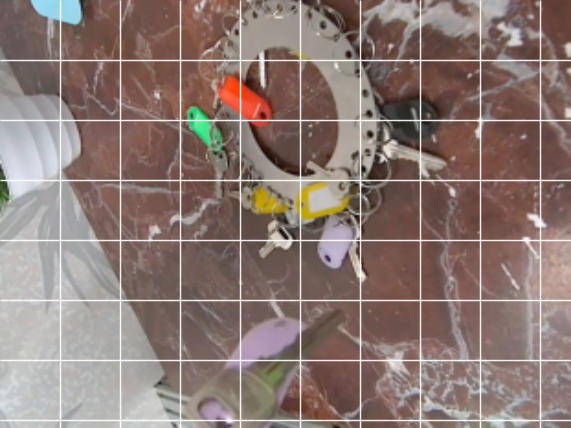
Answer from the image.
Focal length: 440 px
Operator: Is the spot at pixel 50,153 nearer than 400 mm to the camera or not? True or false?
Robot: False
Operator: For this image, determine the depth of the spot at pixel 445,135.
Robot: 257 mm
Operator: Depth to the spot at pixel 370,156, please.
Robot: 284 mm
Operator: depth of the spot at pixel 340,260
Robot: 343 mm
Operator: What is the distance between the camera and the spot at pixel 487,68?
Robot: 230 mm
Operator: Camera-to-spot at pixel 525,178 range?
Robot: 240 mm
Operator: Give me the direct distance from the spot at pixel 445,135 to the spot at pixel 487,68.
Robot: 39 mm
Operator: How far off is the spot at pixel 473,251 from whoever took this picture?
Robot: 275 mm
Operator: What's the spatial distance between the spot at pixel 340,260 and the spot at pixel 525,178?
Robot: 137 mm
